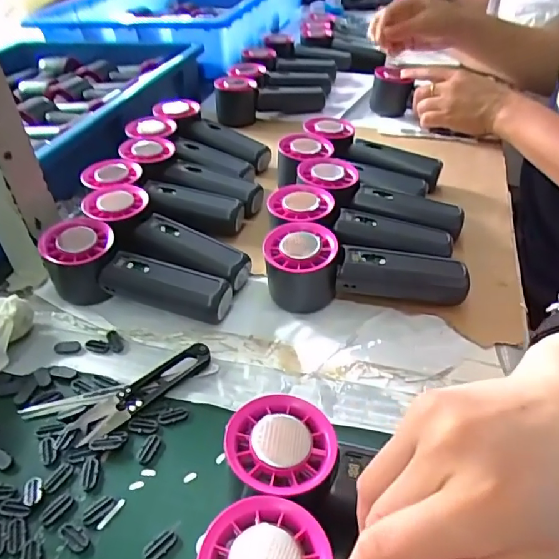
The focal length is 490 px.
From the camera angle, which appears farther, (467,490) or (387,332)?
(387,332)

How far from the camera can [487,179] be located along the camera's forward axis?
0.560 meters

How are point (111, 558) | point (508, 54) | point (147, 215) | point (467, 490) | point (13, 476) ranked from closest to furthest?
1. point (467, 490)
2. point (111, 558)
3. point (13, 476)
4. point (147, 215)
5. point (508, 54)

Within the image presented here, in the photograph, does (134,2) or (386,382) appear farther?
(134,2)

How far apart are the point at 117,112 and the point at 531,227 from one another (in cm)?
59.0

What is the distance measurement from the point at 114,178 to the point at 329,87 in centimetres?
42.0

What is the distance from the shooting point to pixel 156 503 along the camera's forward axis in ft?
0.940

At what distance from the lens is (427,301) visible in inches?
15.38

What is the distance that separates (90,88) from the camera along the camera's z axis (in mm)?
728

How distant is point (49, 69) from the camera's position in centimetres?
82.2

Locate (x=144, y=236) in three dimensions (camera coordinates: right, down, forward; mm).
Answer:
(-117, -37, 424)

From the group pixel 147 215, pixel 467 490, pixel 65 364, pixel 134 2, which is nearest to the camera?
pixel 467 490

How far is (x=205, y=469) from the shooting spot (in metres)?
0.302

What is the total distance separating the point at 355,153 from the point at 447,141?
7.11 inches

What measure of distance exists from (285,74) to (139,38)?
283mm

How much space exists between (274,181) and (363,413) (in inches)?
12.59

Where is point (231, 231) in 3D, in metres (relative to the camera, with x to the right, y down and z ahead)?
(-0.047, -0.046, 0.473)

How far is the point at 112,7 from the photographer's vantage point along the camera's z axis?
3.489 feet

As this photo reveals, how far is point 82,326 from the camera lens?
395mm

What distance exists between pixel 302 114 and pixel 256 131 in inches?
2.98

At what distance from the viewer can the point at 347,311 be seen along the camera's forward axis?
15.73 inches

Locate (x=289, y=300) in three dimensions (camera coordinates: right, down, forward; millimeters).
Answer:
(8, 17, 406)

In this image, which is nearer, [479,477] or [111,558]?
[479,477]
